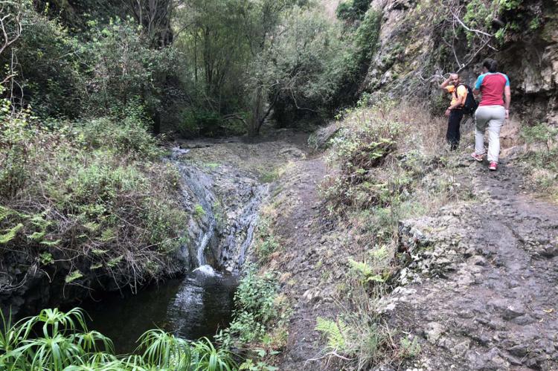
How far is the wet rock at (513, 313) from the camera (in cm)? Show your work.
Opposite edges: (502, 316), (524, 310)
Real size ≈ 22.9 cm
Size in the image = √((524 − 502)² + (316 − 310)²) = 23 px
Focal length ≈ 300 px
Depth = focal length × real size ÷ size in the image = 300 × 22.9 ÷ 23 = 298.7 cm
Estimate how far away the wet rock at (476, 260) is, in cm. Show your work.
Opposite edges: (468, 259), (486, 261)
Real size ≈ 22.6 cm
Size in the image = √((486 − 468)² + (261 − 259)²) = 18 px
Depth = focal length × real size ÷ size in the image = 300 × 22.6 ÷ 18 = 376.7 cm
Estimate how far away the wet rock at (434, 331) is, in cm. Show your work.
Opposite edges: (438, 323), (427, 340)
Real size ≈ 20.9 cm
Size in the image = √((438 − 427)² + (340 − 323)²) = 20 px
Depth = focal length × real size ÷ size in the image = 300 × 20.9 ÷ 20 = 313.5 cm
